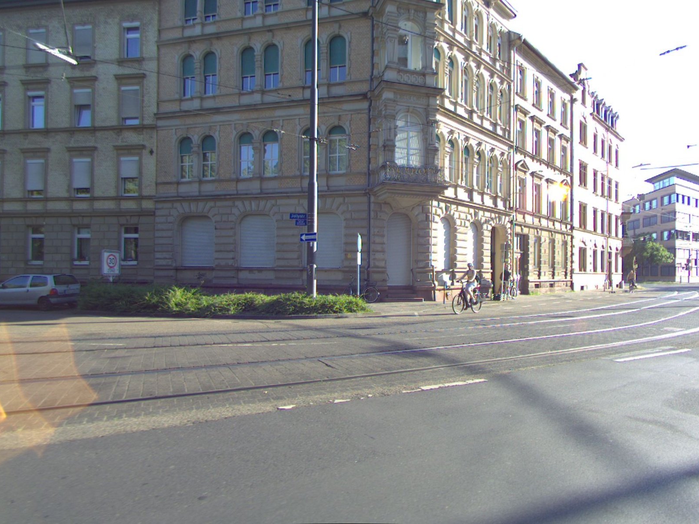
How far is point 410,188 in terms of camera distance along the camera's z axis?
1873cm

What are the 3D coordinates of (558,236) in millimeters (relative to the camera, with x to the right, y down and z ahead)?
(16172, -1927, 33230)

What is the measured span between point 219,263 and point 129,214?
18.9 feet

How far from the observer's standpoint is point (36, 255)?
23.8 m

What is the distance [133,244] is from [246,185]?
9.79 meters

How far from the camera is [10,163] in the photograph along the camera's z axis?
24.0 meters

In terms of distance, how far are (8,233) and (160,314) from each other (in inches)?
610

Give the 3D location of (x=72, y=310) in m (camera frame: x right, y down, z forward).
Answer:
(-10.79, 1.82, 16.78)

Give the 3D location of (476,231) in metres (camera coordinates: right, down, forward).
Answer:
(7.23, -1.66, 24.44)

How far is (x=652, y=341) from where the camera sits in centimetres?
936

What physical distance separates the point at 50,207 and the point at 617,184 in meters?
50.2

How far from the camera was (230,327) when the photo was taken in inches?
447

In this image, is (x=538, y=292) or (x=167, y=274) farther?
(x=538, y=292)

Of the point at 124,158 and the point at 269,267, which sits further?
the point at 124,158

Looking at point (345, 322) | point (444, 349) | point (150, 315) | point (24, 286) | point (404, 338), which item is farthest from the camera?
point (24, 286)

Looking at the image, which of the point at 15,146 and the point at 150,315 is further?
the point at 15,146

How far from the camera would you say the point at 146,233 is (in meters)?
22.7

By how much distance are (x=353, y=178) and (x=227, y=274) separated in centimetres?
781

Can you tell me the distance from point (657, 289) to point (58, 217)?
147ft

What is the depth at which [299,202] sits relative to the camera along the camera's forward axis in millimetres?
20677

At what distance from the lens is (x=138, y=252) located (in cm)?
2275

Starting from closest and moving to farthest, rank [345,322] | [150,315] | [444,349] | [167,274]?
[444,349]
[345,322]
[150,315]
[167,274]

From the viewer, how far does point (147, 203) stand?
22777 millimetres
